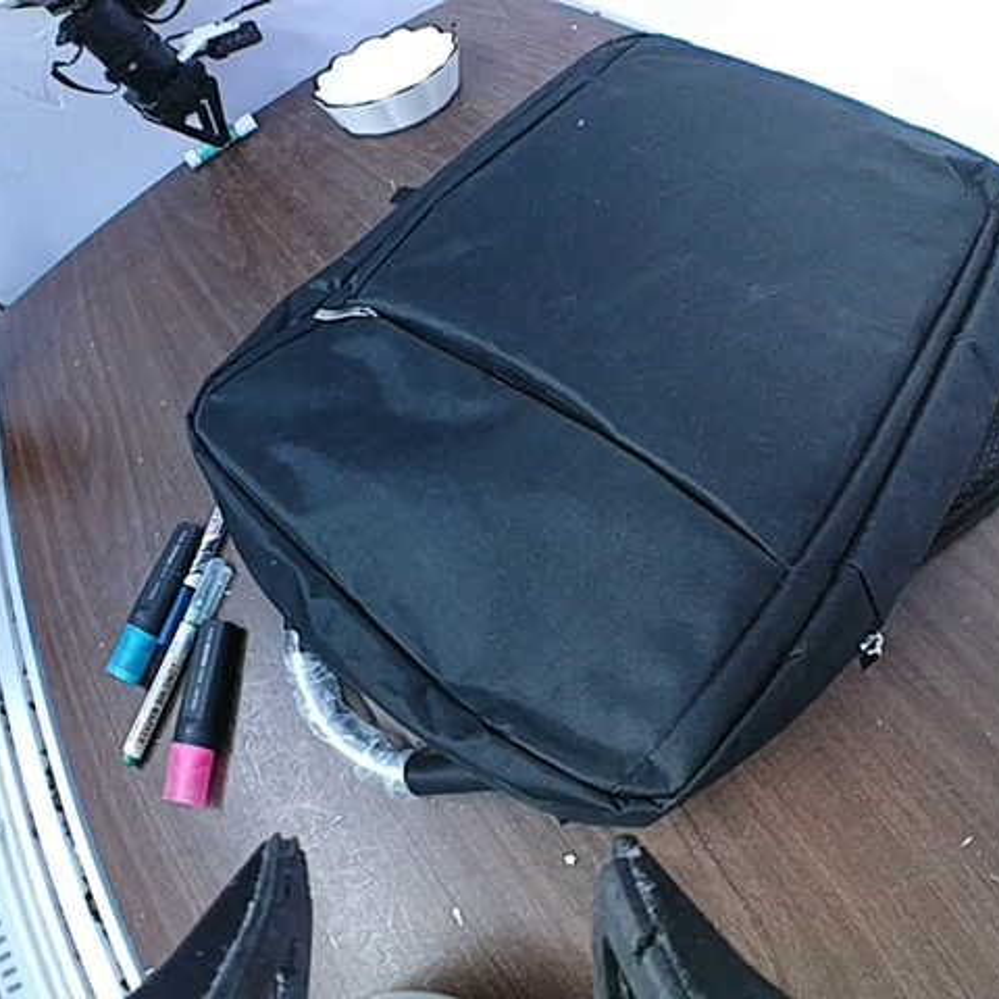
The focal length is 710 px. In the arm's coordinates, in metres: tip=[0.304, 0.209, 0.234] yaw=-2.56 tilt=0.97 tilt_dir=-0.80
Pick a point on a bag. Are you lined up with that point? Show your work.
Bag: at (590, 463)
Going straight down, the gripper lands at: (589, 863)
Gap right in the image ~ 0.022 m
Gap up in the image ~ 0.134 m
Image right, in the arm's axes = (cos(yaw), sin(yaw)) = (cos(-2.56), sin(-2.56)) = (-0.836, -0.549)
Image up, in the arm's axes = (-sin(yaw), cos(yaw)) = (0.549, -0.836)
Move = gap right * image right + gap up * image up = 0.022 * (-0.836, -0.549) + 0.134 * (0.549, -0.836) = (0.055, -0.124) m
New position = tip + move = (0.304, 0.209) + (0.055, -0.124) = (0.359, 0.085) m
Length of the move = sqrt(0.055**2 + (-0.124)**2) = 0.136 m
Lined up (within 0.02 m)? 0.136 >= 0.02, so no
